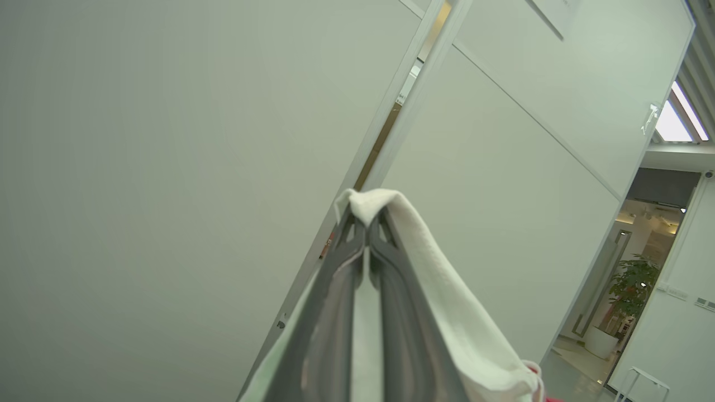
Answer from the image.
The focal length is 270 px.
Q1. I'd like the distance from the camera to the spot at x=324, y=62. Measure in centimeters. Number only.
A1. 56.2

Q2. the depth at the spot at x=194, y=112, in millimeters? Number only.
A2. 496

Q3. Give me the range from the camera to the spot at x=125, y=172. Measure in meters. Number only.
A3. 0.473

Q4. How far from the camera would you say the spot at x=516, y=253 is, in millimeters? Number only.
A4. 878

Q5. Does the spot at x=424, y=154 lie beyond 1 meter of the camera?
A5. no

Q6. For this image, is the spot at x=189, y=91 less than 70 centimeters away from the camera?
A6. yes

